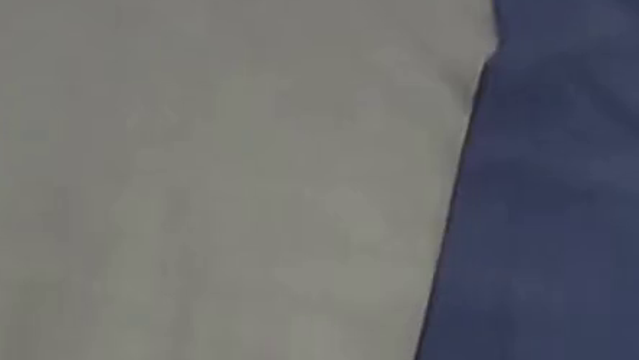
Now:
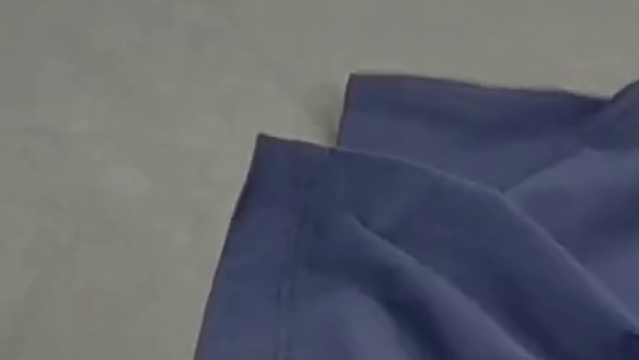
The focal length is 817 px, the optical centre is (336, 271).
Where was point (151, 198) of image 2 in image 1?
[220, 40]
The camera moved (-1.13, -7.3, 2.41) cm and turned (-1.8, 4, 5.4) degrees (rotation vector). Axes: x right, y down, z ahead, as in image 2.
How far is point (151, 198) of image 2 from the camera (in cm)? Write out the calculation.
Same point in image 1: (220, 40)
Lens distortion: too large to triangulate
Depth ~ 29.9 cm
